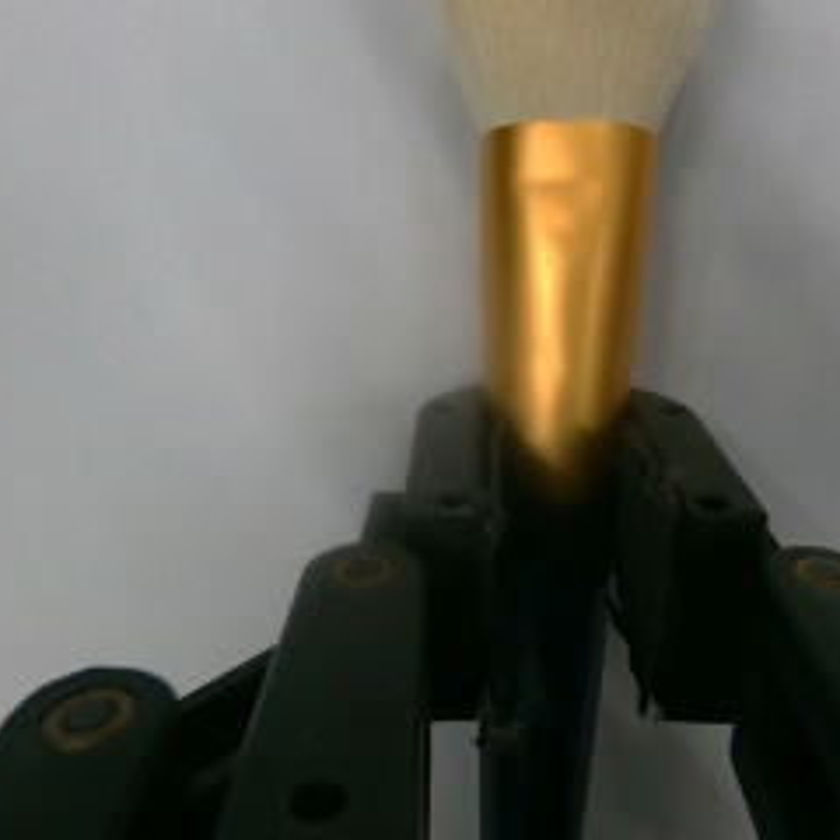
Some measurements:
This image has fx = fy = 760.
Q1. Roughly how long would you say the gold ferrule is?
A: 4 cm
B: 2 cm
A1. A

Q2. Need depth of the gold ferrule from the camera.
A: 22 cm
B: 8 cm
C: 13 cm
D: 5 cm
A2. B

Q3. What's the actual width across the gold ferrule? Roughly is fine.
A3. 2 cm

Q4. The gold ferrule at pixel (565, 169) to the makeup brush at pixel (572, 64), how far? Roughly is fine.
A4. 1 cm

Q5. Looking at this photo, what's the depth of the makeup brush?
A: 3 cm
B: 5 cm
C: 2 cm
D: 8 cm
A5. D

